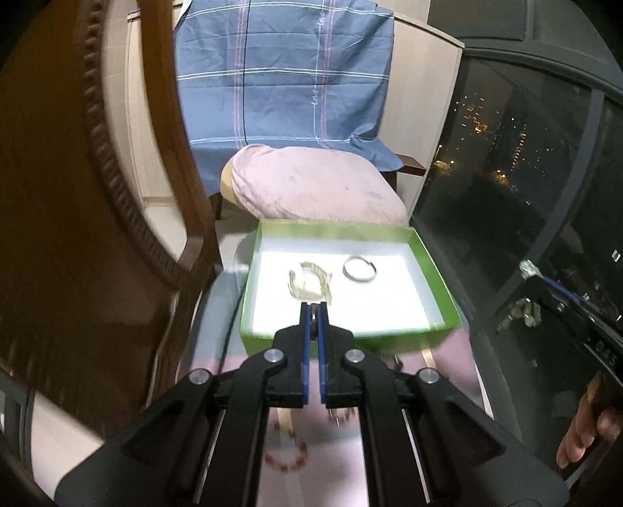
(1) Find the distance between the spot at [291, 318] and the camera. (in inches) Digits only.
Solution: 12.9
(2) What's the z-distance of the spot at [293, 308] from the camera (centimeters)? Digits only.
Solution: 34.0
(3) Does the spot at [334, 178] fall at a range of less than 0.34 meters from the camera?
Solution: no
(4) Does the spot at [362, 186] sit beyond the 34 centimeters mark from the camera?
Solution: yes
